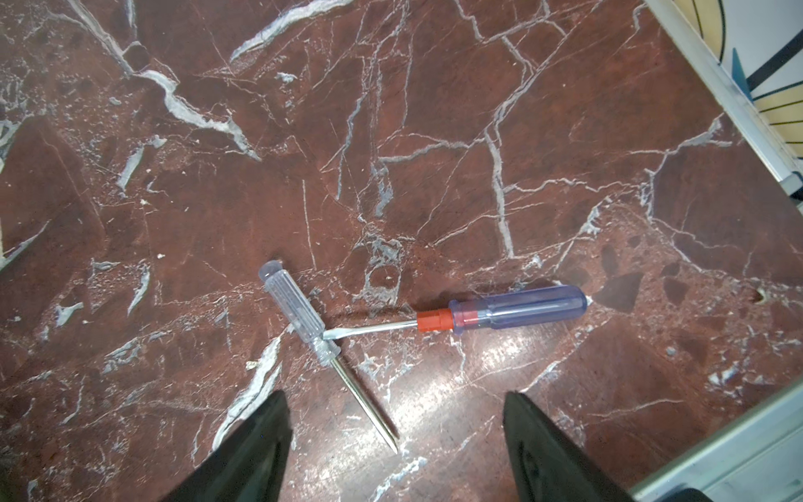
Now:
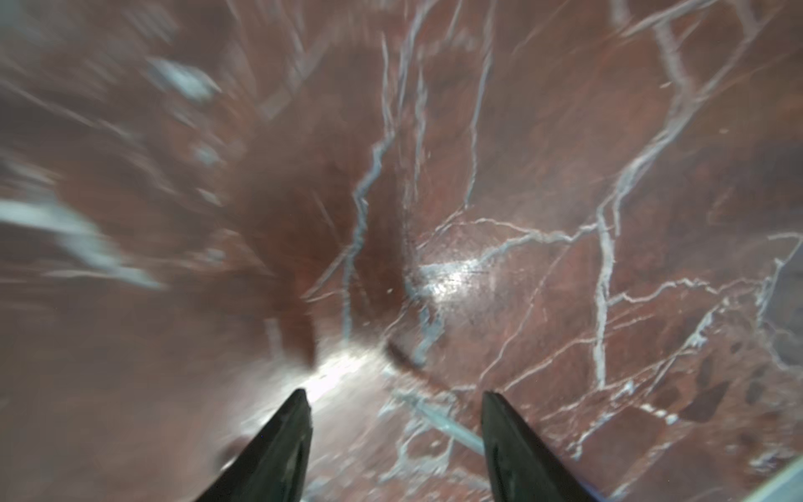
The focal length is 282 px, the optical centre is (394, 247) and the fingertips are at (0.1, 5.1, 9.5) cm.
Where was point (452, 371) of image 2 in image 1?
[399, 224]
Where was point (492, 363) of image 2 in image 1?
[424, 223]
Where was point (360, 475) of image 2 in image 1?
[341, 291]
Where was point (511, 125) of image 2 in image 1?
[425, 87]
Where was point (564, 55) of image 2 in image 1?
[451, 54]
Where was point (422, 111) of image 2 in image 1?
[379, 83]
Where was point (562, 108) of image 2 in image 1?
[453, 78]
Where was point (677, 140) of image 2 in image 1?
[530, 91]
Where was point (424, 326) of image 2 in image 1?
[381, 192]
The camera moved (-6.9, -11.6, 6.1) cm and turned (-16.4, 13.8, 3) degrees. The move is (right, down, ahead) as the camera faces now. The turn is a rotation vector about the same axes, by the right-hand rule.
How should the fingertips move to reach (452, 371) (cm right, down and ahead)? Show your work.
Same point in image 1: (399, 224)
Lens distortion: small
Corrected for the turn = (399, 224) rotated by (16.4, -13.8, -3) degrees = (324, 138)
Shift in y = 138 − 371 = -233 px
Pixels from centre = 138 − 247 = -109 px
Depth = (focal length × move down − pixels from centre × move ahead) / shift = (282 × (-11.6) − (-109) × 6.1) / (-233) = (-3271.2 − (-664.9)) / (-233) = -2606.3 / (-233) = 11.2 cm
Right of the camera ≈ 2.3 cm
Down from the camera ≈ 4.6 cm
Offset = (right, down, depth) − fingertips = (2.3, 4.6, 11.2) − (0.1, 5.1, 9.5) = (2.2, -0.5, 1.7) cm
Between the fingers? no
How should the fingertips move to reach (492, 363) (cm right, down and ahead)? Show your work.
Same point in image 1: (424, 223)
Lens distortion: small
Corrected for the turn = (424, 223) rotated by (16.4, -13.8, -3) degrees = (351, 137)
Shift in y = 137 − 363 = -226 px
Pixels from centre = 137 − 247 = -110 px
Depth = (focal length × move down − pixels from centre × move ahead) / shift = (282 × (-11.6) − (-110) × 6.1) / (-226) = (-3271.2 − (-671)) / (-226) = -2600.2 / (-226) = 11.5 cm
Right of the camera ≈ 4.0 cm
Down from the camera ≈ 4.4 cm
Offset = (right, down, depth) − fingertips = (4.0, 4.4, 11.5) − (0.1, 5.1, 9.5) = (3.9, -0.7, 2.0) cm
Between the fingers? no
